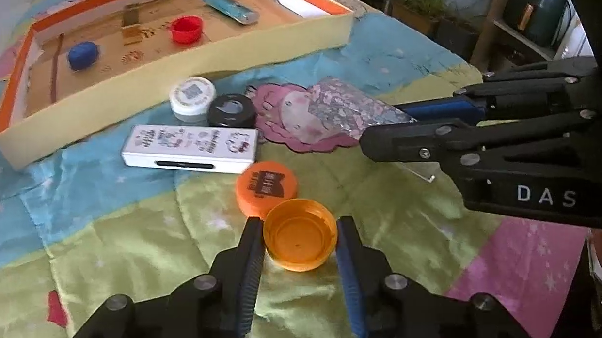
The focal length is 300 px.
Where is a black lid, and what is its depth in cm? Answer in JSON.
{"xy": [231, 111], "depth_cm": 17.3}
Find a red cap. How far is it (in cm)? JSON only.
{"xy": [186, 29], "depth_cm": 25.0}
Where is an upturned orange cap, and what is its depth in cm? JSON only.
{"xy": [301, 235], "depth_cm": 12.2}
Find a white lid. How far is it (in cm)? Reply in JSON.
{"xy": [192, 97], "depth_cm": 17.6}
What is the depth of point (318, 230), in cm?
12.4
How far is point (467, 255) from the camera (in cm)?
13.1
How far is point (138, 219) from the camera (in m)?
0.130
